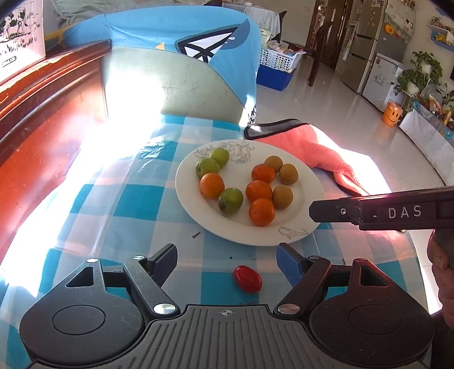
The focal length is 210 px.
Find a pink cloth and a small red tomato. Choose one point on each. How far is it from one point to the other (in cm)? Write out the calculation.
Pink cloth: pixel (312, 148), depth: about 35.4 cm
Small red tomato: pixel (247, 278), depth: about 18.6 cm
Difference in the image plane: about 21.1 cm
Depth difference = 35.4 - 18.6 = 16.8 cm
Straight-line distance = sqrt(difference in the image plane^2 + depth difference^2) = sqrt(21.1^2 + 16.8^2) = 27.0 cm
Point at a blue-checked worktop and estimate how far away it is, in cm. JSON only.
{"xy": [136, 204], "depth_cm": 24.6}
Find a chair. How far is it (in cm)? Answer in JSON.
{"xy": [181, 85], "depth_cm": 36.5}
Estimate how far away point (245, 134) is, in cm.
39.0
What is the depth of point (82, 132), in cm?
30.9
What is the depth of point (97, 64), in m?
0.289
